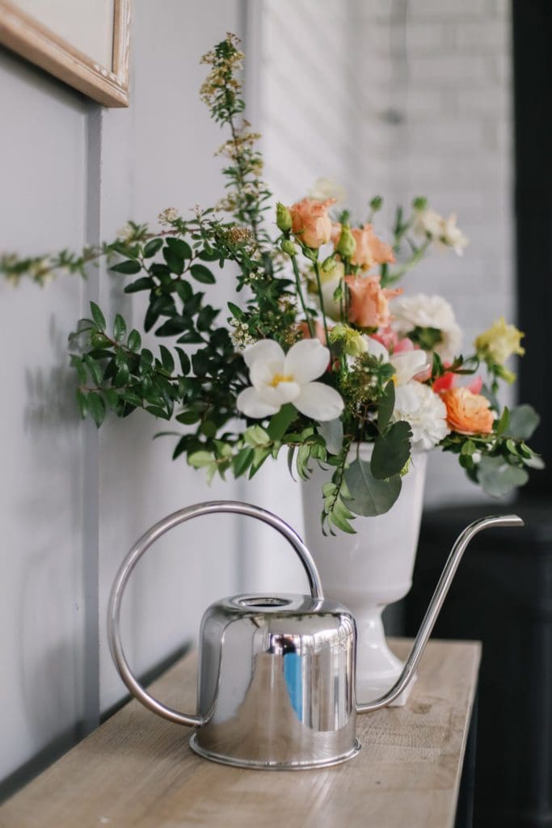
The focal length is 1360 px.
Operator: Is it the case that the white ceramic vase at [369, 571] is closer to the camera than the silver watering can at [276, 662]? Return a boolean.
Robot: false
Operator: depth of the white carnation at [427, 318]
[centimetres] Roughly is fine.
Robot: 115 centimetres
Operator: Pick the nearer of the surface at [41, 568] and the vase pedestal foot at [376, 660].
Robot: the surface at [41, 568]
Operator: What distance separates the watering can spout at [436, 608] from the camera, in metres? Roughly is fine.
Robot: 0.99 metres
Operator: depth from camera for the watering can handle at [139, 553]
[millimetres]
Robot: 893 millimetres
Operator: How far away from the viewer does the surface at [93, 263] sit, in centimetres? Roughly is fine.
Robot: 99 centimetres
